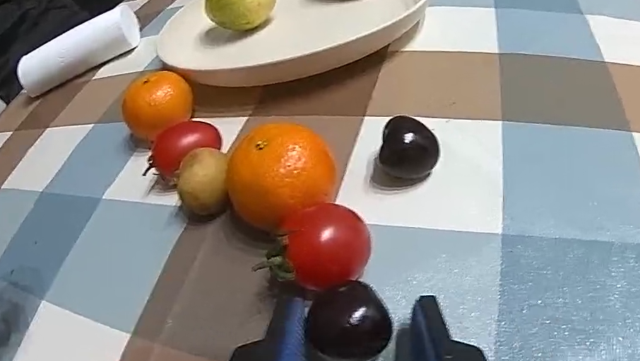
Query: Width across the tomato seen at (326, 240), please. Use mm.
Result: 29 mm
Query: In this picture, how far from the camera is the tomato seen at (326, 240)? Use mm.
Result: 129 mm
